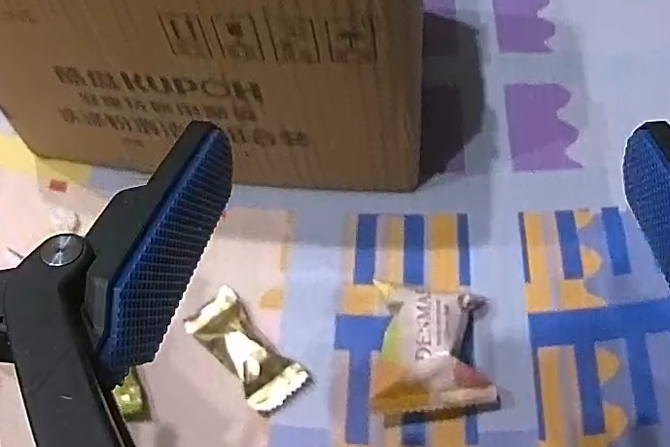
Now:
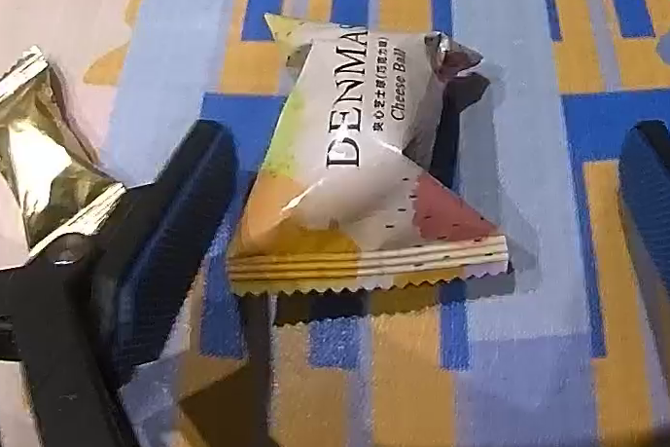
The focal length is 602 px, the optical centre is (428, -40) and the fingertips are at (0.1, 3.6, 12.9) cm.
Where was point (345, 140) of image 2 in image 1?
[423, 348]
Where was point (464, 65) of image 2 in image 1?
[477, 305]
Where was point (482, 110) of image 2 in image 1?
[485, 321]
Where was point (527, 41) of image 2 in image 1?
[510, 283]
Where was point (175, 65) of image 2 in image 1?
[315, 298]
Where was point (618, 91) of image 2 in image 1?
[559, 310]
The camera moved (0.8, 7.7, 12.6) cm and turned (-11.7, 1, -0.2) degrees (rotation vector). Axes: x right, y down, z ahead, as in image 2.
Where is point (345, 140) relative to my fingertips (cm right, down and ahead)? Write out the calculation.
In image 1: (423, 348)
Lens distortion: large, but it mostly cancels out here
Corrected for the turn = (423, 348) rotated by (11.7, -1, 0.2) degrees = (412, 192)
Disparity in x = 412 - 345 = 67 px
Pixels from centre = 412 - 428 = -16 px
Depth = (focal length × move right - pixels from centre × move ahead) / disparity = (602 × 0.8 - (-16) × 12.6) / 67 = (481.6 - (-201.6)) / 67 = 683.2 / 67 = 10.2 cm
Right of the camera ≈ -1.5 cm
Down from the camera ≈ 3.2 cm
From the fingertips = (right, down, depth) - fingertips = (-1.5, 3.2, 10.2) - (0.1, 3.6, 12.9) = (-1.6, -0.4, -2.7) cm
Is that point where the fingertips would close? maybe
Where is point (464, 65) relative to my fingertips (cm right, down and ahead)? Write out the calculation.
In image 1: (477, 305)
Lens distortion: too large to triangulate
Estimated depth ≈ 13.4 cm
Right of the camera = (x - centre x) × depth / focal length = (464 - 428) × 13.4 / 602 = 0.8 cm
Down from the camera = (y - centre y) × depth / focal length = (65 - (-40)) × 13.4 / 602 = 2.3 cm
From the fingertips = (right, down, depth) - fingertips = (0.8, 2.3, 13.4) - (0.1, 3.6, 12.9) = (0.7, -1.3, 0.5) cm
Is that point where the fingertips would close? maybe
